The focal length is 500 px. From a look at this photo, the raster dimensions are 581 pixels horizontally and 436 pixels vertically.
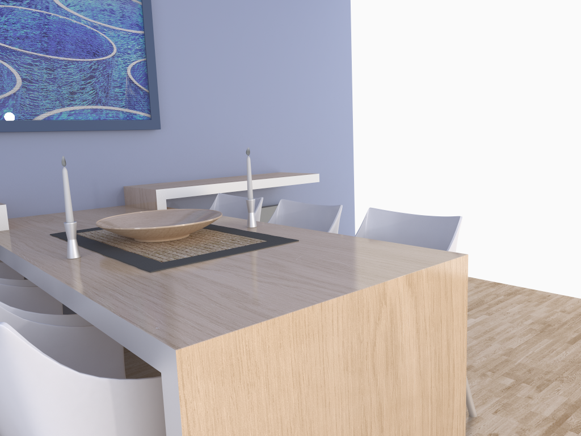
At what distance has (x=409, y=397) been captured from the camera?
1.42 m

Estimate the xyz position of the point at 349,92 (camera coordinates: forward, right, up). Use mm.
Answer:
(4501, 530, 1119)

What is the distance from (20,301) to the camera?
1.82m

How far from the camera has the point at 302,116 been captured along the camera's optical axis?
4.16 meters

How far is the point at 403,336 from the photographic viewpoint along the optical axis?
4.50 feet

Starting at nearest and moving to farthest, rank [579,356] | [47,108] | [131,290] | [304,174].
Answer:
[131,290] < [579,356] < [47,108] < [304,174]

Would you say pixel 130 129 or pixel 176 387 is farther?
pixel 130 129

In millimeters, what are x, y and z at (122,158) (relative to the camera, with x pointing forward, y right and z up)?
(3202, -1071, 381)

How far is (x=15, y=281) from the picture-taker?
1.93 m

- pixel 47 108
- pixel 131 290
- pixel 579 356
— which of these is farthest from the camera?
pixel 47 108

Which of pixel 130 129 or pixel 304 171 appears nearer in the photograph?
pixel 130 129

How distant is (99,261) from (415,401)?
3.55ft

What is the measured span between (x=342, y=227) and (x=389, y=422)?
129 inches

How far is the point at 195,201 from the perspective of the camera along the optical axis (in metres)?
3.58

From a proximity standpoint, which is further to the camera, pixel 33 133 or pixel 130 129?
pixel 130 129

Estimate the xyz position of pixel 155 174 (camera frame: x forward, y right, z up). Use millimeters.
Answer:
(3356, -903, 293)

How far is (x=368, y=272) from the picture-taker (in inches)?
54.9

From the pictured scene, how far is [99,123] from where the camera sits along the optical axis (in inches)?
119

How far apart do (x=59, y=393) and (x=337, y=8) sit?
407cm

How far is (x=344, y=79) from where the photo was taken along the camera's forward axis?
4442 millimetres

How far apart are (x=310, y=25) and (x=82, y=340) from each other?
342 cm

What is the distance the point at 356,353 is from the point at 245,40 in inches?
119

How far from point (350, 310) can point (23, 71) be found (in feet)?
7.95
